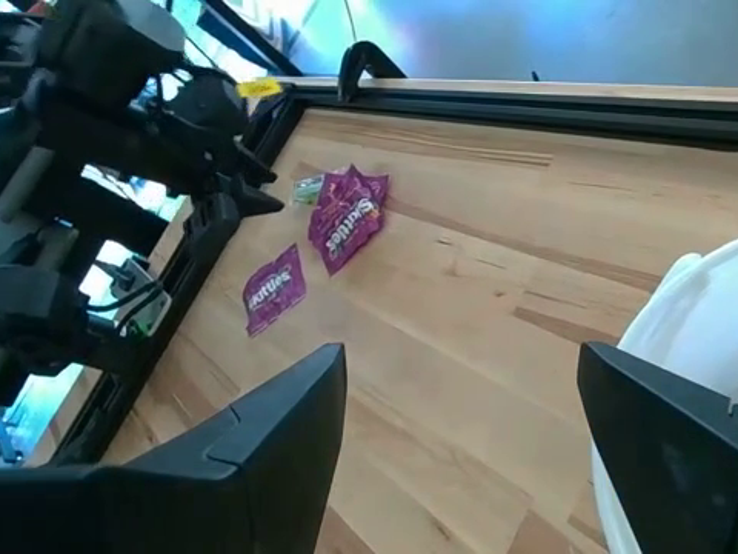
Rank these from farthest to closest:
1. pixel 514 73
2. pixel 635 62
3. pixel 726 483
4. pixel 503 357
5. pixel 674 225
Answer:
pixel 514 73 > pixel 635 62 > pixel 503 357 > pixel 674 225 > pixel 726 483

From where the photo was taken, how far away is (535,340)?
305 mm

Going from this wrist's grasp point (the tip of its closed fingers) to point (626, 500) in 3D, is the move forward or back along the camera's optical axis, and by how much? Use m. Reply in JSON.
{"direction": "back", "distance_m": 0.024}

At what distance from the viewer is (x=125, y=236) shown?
899 millimetres

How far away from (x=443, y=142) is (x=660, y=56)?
50.73 inches

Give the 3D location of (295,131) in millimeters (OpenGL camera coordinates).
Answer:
(-87, 178, -624)

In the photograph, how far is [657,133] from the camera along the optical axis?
0.299 metres

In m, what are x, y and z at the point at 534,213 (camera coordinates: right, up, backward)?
(0.118, 0.045, -0.343)

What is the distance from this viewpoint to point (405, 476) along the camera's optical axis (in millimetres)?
330

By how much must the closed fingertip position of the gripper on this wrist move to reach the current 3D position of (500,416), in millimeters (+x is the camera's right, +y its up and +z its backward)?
(59, -68, -193)

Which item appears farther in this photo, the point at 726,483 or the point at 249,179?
the point at 249,179

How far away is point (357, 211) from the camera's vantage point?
457 mm

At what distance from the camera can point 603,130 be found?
329 mm

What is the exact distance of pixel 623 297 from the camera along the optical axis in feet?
0.910

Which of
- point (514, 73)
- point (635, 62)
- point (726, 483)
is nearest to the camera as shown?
point (726, 483)

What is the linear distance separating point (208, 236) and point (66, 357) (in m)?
0.247

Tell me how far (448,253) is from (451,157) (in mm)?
93

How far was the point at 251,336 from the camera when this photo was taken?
1.670 feet

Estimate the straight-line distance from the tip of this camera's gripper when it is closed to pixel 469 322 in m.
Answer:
0.241

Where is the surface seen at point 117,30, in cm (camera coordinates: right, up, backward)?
(-15.8, 15.6, -33.2)

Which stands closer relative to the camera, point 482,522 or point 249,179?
point 482,522

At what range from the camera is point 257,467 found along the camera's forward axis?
64 millimetres

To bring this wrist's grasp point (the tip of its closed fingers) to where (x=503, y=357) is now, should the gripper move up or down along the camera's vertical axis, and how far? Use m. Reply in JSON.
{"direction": "down", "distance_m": 0.034}

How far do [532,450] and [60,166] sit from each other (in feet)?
2.744

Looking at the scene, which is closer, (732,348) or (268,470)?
(268,470)

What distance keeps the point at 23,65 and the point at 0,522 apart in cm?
39.0

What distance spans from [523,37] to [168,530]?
2005 mm
